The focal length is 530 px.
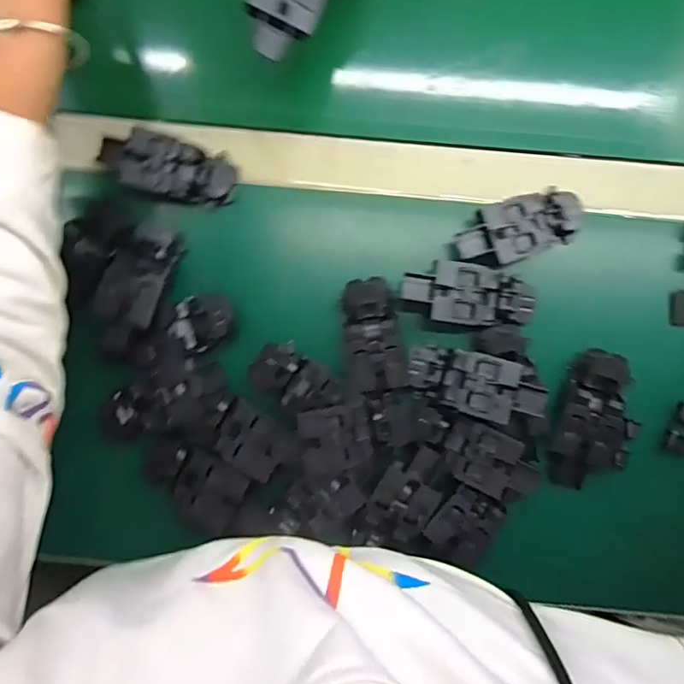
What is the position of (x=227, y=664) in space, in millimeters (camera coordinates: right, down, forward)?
(-47, 132, 225)

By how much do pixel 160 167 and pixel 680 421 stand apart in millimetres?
426

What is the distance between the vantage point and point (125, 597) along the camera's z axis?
0.27 metres

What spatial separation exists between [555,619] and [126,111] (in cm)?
53.4

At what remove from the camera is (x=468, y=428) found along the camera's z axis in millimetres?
385

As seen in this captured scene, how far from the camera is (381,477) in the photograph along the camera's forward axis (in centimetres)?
38.0

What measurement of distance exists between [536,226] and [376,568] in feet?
0.84

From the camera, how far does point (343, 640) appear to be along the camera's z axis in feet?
0.73

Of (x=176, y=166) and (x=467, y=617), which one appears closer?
(x=467, y=617)

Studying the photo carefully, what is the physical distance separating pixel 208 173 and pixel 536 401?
0.959 ft

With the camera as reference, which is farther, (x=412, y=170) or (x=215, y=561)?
(x=412, y=170)

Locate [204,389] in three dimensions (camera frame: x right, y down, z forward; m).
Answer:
(-0.101, 0.034, 0.390)

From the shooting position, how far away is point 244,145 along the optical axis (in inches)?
15.61

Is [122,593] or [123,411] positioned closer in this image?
[122,593]

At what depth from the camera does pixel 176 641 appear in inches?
9.26

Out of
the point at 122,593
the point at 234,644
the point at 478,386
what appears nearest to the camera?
the point at 234,644

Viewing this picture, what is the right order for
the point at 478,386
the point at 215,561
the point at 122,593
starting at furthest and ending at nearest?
the point at 478,386 → the point at 215,561 → the point at 122,593

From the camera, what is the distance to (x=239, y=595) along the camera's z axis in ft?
0.88

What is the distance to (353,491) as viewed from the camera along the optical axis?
0.39 metres

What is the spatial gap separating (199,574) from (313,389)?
0.14 metres

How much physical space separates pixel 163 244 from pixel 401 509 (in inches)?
10.23

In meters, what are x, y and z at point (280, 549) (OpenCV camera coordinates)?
(-0.035, 0.117, 0.305)

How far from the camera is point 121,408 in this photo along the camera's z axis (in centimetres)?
39.3
